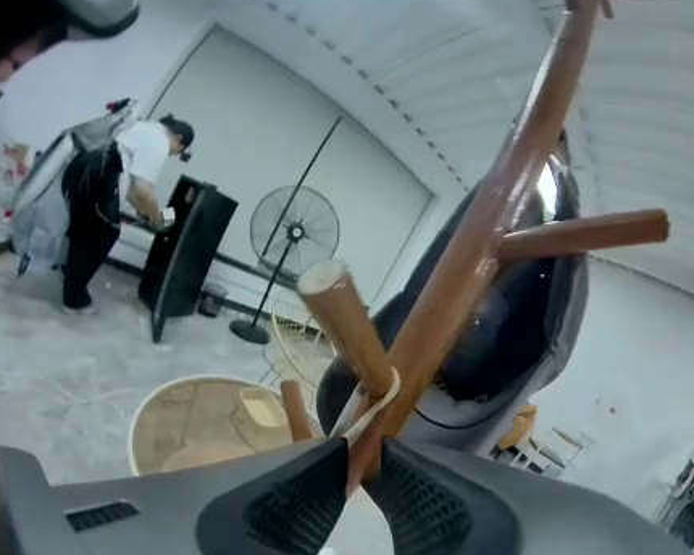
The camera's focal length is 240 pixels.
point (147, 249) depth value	8.9 feet.
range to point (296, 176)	11.4 feet.
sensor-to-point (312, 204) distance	8.4 feet.
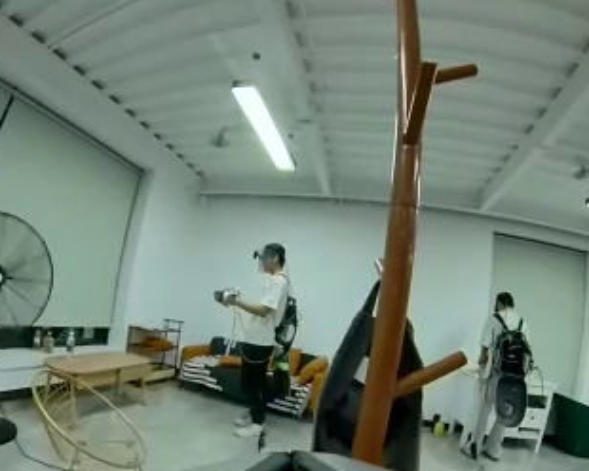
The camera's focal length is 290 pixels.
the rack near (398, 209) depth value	1.2 feet.
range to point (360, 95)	9.7 feet.
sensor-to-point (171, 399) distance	10.4 feet.
